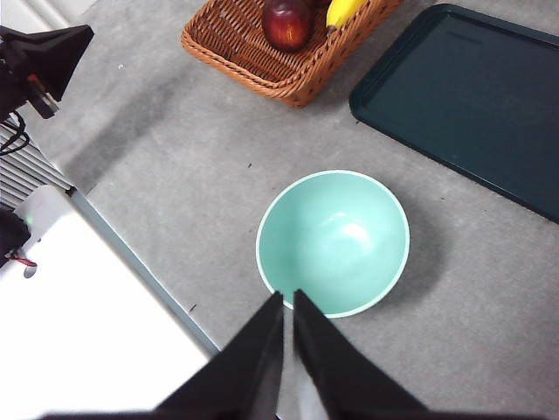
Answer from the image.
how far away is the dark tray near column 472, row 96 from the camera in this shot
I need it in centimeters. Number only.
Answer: 37
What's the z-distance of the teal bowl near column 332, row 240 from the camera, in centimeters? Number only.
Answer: 36
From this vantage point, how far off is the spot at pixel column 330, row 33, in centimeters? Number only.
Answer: 42
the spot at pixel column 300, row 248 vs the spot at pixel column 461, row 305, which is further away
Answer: spot at pixel column 300, row 248
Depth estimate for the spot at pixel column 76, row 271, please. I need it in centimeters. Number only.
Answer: 44
